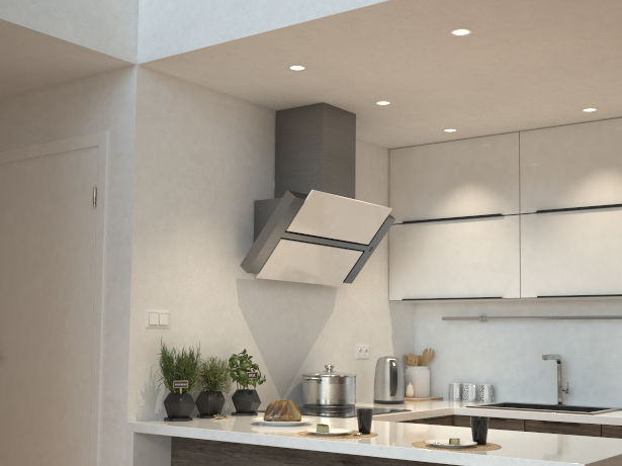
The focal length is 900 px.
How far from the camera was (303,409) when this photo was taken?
447cm

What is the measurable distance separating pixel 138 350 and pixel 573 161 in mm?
2568

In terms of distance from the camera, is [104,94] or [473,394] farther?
[473,394]

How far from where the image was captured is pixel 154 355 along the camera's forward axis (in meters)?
3.93

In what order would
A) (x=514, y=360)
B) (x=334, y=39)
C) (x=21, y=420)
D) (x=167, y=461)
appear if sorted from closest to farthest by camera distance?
1. (x=334, y=39)
2. (x=167, y=461)
3. (x=21, y=420)
4. (x=514, y=360)

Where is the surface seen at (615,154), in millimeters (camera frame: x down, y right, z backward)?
(-415, 1608, -4753)

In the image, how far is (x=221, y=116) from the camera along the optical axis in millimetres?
4388

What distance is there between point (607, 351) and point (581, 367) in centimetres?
18

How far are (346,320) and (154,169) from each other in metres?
1.64

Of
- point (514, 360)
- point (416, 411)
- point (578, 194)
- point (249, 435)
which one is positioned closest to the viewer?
point (249, 435)

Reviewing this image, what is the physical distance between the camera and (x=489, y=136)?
205 inches

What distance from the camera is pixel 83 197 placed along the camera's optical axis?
4095 mm

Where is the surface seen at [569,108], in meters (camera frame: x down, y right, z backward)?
(-0.63, 1.32, -4.60)

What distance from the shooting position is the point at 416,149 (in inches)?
216

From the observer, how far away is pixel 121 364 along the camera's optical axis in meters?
3.84

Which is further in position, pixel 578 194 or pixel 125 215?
pixel 578 194

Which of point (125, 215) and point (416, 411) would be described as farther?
point (416, 411)

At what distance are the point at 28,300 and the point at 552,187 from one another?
2.82 metres

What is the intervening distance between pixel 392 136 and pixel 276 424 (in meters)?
2.20

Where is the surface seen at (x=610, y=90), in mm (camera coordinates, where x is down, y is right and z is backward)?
(-673, 1416, -4268)

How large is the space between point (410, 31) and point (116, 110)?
137 centimetres

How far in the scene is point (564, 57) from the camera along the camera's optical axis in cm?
379

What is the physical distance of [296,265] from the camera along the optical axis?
15.0 feet
